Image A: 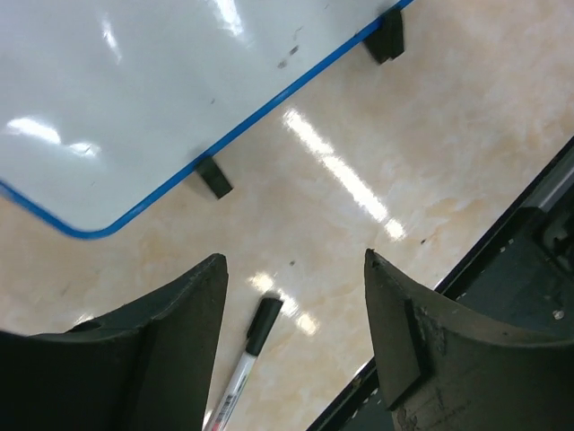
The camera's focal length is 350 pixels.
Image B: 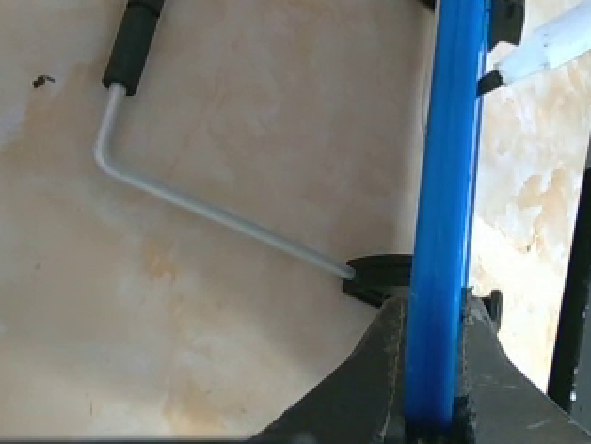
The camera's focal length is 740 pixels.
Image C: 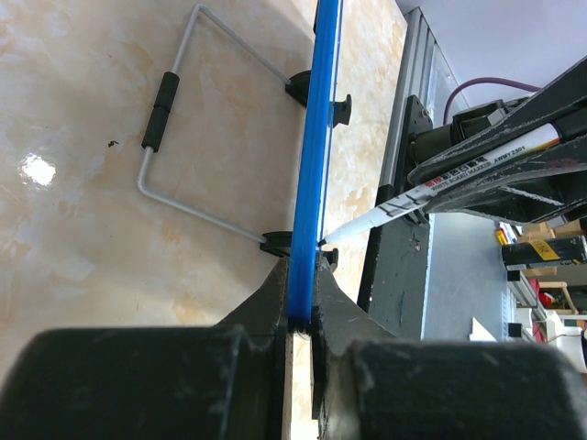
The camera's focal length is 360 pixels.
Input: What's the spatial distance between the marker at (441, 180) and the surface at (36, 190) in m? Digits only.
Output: 0.194
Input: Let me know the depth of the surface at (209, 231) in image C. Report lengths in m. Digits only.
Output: 0.235
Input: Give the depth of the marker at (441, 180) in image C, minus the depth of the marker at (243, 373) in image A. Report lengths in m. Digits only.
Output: -0.076
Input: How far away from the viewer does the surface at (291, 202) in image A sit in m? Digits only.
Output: 0.252
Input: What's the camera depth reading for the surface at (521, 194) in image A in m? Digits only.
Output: 0.292
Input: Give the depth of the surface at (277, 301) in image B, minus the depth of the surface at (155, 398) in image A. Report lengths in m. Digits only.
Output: 0.181
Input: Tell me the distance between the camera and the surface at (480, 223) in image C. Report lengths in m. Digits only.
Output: 0.696
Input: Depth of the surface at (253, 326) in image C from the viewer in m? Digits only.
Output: 0.082
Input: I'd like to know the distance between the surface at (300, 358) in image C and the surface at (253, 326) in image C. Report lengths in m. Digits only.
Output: 0.215
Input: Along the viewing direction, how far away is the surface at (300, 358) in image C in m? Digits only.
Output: 0.280
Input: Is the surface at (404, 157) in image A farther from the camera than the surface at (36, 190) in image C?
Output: yes
